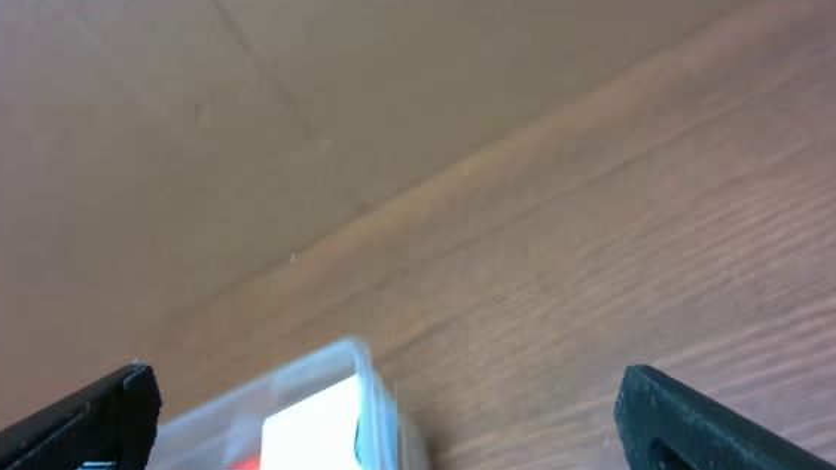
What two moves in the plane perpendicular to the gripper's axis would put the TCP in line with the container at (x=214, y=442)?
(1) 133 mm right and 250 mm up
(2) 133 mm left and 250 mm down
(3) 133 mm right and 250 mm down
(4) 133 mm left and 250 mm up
2
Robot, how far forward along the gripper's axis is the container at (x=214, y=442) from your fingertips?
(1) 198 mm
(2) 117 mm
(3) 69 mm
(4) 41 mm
1
